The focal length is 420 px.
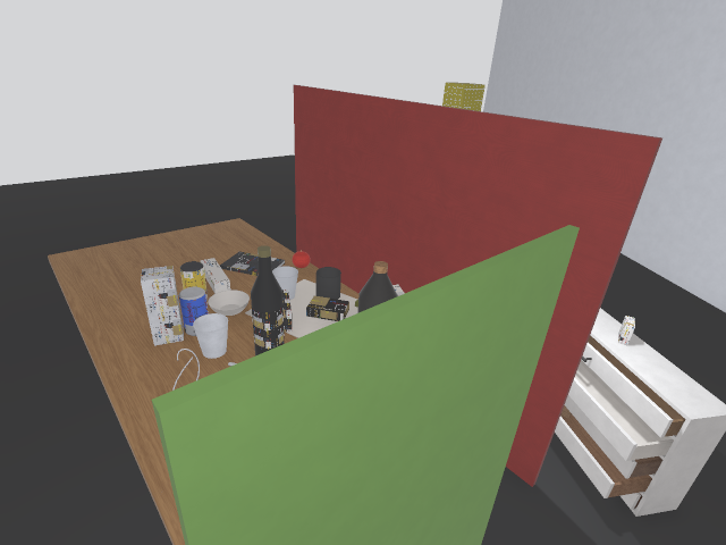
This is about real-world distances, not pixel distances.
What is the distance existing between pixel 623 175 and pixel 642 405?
0.746m

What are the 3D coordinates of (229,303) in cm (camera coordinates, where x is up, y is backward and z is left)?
(-9.7, -128.8, 41.3)

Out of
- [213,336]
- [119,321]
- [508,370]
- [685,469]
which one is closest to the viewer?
[508,370]

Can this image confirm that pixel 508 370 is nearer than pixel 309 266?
Yes

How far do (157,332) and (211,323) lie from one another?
14.1cm

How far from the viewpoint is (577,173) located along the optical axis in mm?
1074

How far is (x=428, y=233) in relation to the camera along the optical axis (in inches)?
59.85

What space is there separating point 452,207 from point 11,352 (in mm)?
2092

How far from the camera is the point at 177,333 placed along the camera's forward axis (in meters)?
1.104

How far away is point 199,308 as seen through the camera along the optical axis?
1108 mm

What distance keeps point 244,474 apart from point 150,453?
487 mm

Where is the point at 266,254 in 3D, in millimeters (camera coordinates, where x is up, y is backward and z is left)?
(40, -951, 222)

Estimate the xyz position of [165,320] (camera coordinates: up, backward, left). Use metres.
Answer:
(-0.125, -1.075, 0.512)

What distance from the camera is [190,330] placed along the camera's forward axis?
3.710 ft

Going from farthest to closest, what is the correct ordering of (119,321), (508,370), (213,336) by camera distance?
1. (119,321)
2. (213,336)
3. (508,370)

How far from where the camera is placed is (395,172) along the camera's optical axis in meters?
1.565

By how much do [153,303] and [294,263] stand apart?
561 millimetres

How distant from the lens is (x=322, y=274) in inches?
53.89

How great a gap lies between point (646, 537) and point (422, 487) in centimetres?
105.3

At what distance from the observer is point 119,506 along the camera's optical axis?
131.6 cm

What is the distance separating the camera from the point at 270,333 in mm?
1023

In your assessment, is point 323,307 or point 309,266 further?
point 309,266

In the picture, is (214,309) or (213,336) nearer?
(213,336)
